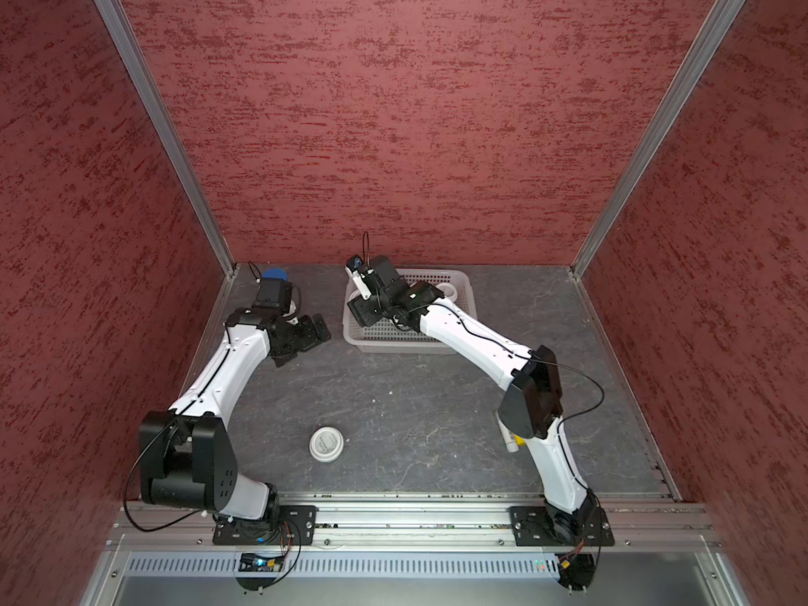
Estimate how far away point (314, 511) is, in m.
0.769
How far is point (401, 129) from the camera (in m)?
0.906
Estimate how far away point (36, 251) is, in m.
0.584
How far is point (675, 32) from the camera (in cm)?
75.7
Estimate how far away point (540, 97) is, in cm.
85.1
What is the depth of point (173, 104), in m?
0.868
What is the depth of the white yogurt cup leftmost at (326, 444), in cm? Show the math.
Edge pixels: (309, 450), (343, 437)
Physical size: about 7.6 cm
Apparent size = sqrt((343 - 309)^2 + (450 - 437)^2) = 36 px
Focal length: about 370 px
Distance from the camera = focal length * physical size / apparent size = 370 * 7.6 / 36 = 78.1 cm
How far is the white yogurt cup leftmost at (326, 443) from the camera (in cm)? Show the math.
Edge pixels: (319, 426), (333, 460)
Physical size: about 7.6 cm
Apparent size = sqrt((333 - 319)^2 + (460 - 426)^2) = 37 px
Distance from the camera = focal length * physical size / apparent size = 370 * 7.6 / 37 = 76.0 cm
